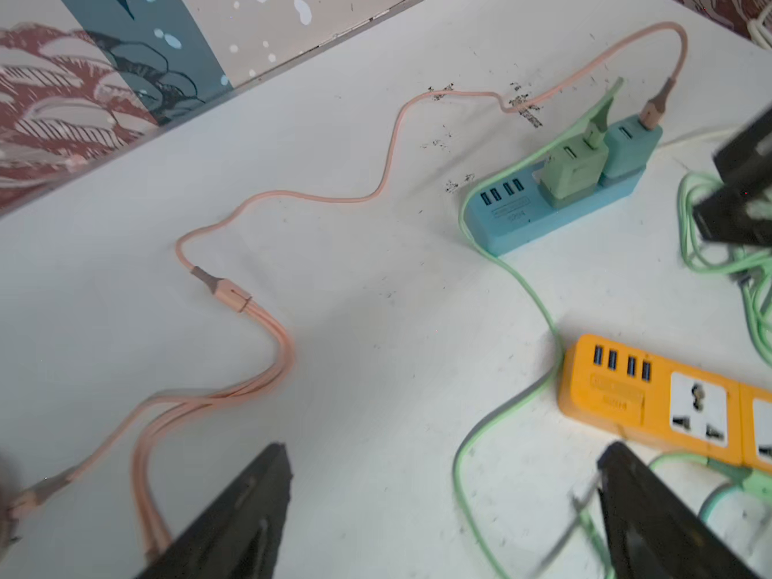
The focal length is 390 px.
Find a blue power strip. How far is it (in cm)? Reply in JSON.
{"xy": [509, 217], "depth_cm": 31.2}
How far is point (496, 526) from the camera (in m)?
0.241
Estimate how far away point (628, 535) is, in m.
0.081
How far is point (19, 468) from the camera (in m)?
0.257
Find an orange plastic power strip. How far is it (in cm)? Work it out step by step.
Position in the image: (667, 404)
Opposite edges: (695, 453), (720, 375)
Size in pixels = √((720 - 695)² + (453 - 375)²) = 82 px
Real size ≈ 5.0 cm
Distance = focal length · real size / size in pixels = 390 · 5.0 / 82 = 23.8 cm
